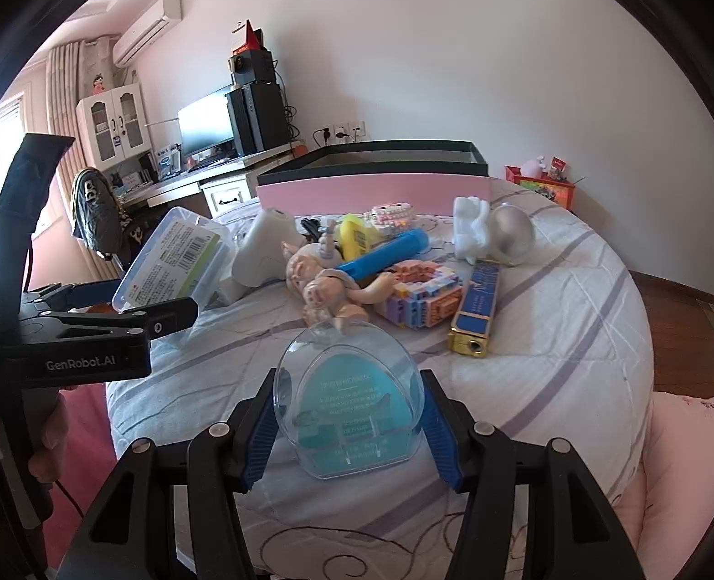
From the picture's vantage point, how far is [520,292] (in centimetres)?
16.3

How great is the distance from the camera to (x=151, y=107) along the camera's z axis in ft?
4.799

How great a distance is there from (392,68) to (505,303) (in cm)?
142.2

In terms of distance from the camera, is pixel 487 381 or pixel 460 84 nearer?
pixel 487 381

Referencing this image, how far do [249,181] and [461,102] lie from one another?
1.055 meters

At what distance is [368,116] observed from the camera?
124.4 cm

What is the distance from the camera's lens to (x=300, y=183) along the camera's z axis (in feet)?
1.016

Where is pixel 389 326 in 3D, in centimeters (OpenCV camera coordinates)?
(1.8, 2.0, 15.4)

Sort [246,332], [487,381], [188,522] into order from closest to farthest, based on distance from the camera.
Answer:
[188,522] → [487,381] → [246,332]

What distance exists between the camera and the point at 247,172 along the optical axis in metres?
1.056

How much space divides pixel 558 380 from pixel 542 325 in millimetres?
40

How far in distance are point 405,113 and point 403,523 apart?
1.485m

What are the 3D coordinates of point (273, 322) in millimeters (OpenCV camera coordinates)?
(-53, 20, 170)

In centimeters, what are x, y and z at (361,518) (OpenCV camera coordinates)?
(0.2, 7.9, 7.4)

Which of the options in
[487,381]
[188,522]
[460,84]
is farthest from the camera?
[460,84]

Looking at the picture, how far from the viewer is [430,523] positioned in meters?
0.070

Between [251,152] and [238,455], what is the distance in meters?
1.431

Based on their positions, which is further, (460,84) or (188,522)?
(460,84)

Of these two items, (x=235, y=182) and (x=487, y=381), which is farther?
(x=235, y=182)

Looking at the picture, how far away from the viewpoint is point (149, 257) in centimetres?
15.1

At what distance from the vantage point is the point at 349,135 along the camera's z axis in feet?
4.364

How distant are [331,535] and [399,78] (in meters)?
1.528

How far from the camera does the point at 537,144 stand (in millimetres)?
1042
